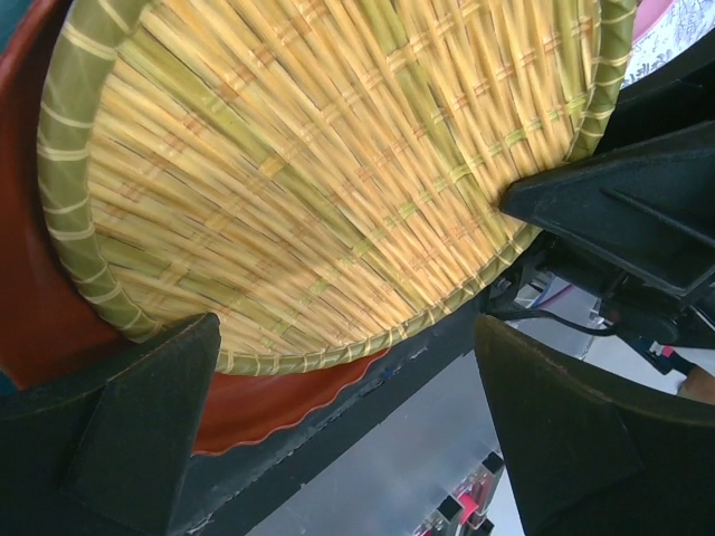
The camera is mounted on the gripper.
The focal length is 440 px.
The point at [679, 509] lies at roughly 0.061m from the camera.
How much farther the point at [258, 293] is than the point at [53, 203] from the camera: 0.058m.
In camera coordinates, the point at [132, 509] has a depth of 0.093m.
Looking through the camera, the point at [154, 155] is about 0.101m away.
The actual distance between the point at [132, 509] and the point at [659, 396] is close to 0.108m.
Comparing the point at [180, 240] with the point at [659, 396], the nearer to the camera is the point at [659, 396].
From the point at [180, 240] to the point at [154, 155] it is 0.027m.
A straight line from the point at [679, 509] to the point at [258, 293] would be 0.121m long.
